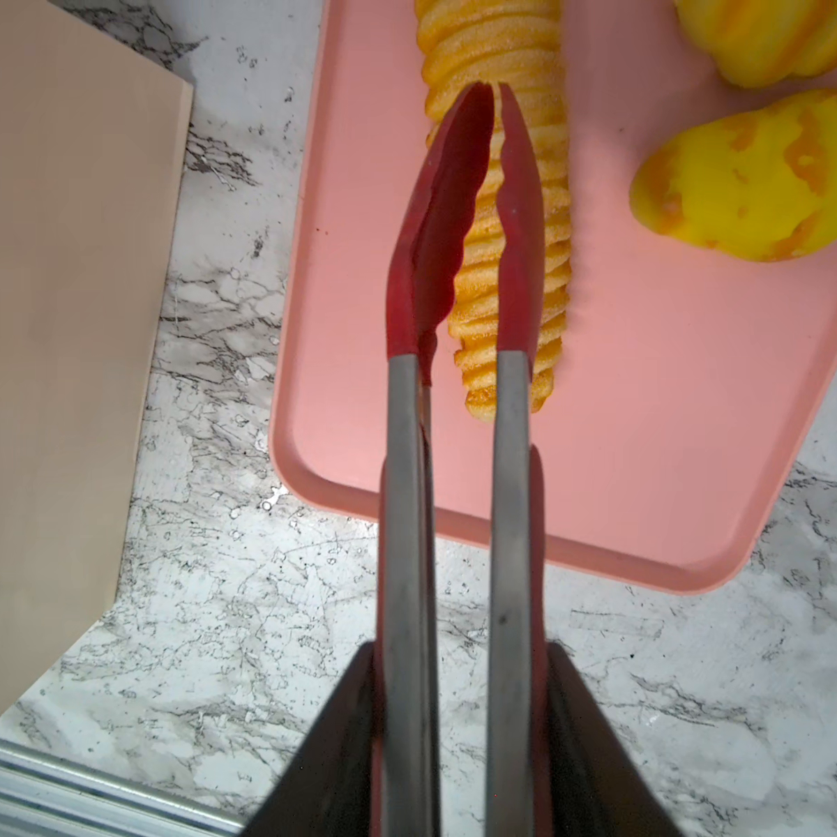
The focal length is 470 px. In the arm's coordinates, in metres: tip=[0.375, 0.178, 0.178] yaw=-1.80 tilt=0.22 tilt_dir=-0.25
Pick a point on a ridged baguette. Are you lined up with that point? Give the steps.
Ridged baguette: pixel (490, 43)
Where the gripper would land: (457, 670)
Gap right in the image ≈ 0.014 m
Gap up in the image ≈ 0.153 m
Image right, in the arm's axes = (cos(yaw), sin(yaw)) = (cos(-1.80), sin(-1.80)) = (-0.227, -0.974)
Image up, in the arm's axes = (-sin(yaw), cos(yaw)) = (0.974, -0.227)
Move = gap right × image right + gap up × image up = 0.014 × (-0.227, -0.974) + 0.153 × (0.974, -0.227) = (0.146, -0.048) m
Target = tip + move = (0.375, 0.178) + (0.146, -0.048) = (0.521, 0.130) m
Length of the move = √(0.146² + (-0.048)²) = 0.154 m
Lined up (within 0.02 m)? 0.154 ≥ 0.02, so no
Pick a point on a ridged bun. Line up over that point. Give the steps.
Ridged bun: pixel (783, 29)
Where the gripper would land: (457, 670)
Gap right in the image ≈ 0.121 m
Gap up in the image ≈ 0.155 m
Image right, in the arm's axes = (cos(yaw), sin(yaw)) = (cos(-1.80), sin(-1.80)) = (-0.227, -0.974)
Image up, in the arm's axes = (-sin(yaw), cos(yaw)) = (0.974, -0.227)
Move = gap right × image right + gap up × image up = 0.121 × (-0.227, -0.974) + 0.155 × (0.974, -0.227) = (0.124, -0.153) m
Target = tip + move = (0.375, 0.178) + (0.124, -0.153) = (0.499, 0.025) m
Length of the move = √(0.124² + (-0.153)²) = 0.197 m
Already lined up (within 0.02 m)? 0.197 ≥ 0.02, so no
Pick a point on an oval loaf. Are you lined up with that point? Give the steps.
Oval loaf: pixel (790, 172)
Where the gripper would land: (457, 670)
Gap right in the image ≈ 0.132 m
Gap up in the image ≈ 0.109 m
Image right, in the arm's axes = (cos(yaw), sin(yaw)) = (cos(-1.80), sin(-1.80)) = (-0.227, -0.974)
Image up, in the arm's axes = (-sin(yaw), cos(yaw)) = (0.974, -0.227)
Move = gap right × image right + gap up × image up = 0.132 × (-0.227, -0.974) + 0.109 × (0.974, -0.227) = (0.076, -0.153) m
Target = tip + move = (0.375, 0.178) + (0.076, -0.153) = (0.451, 0.025) m
Length of the move = √(0.076² + (-0.153)²) = 0.171 m
Lined up (within 0.02 m)? 0.171 ≥ 0.02, so no
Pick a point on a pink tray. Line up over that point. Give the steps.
Pink tray: pixel (682, 434)
Where the gripper would land: (457, 670)
Gap right in the image ≈ 0.121 m
Gap up in the image ≈ -0.005 m (measured parallel to the ground, though from here the point appears above the landing spot)
Image right, in the arm's axes = (cos(yaw), sin(yaw)) = (cos(-1.80), sin(-1.80)) = (-0.227, -0.974)
Image up, in the arm's axes = (-sin(yaw), cos(yaw)) = (0.974, -0.227)
Move = gap right × image right + gap up × image up = 0.121 × (-0.227, -0.974) + (-0.005) × (0.974, -0.227) = (-0.032, -0.117) m
Target = tip + move = (0.375, 0.178) + (-0.032, -0.117) = (0.343, 0.061) m
Length of the move = √((-0.032)² + (-0.117)²) = 0.121 m
Already lined up (within 0.02 m)? 0.121 ≥ 0.02, so no
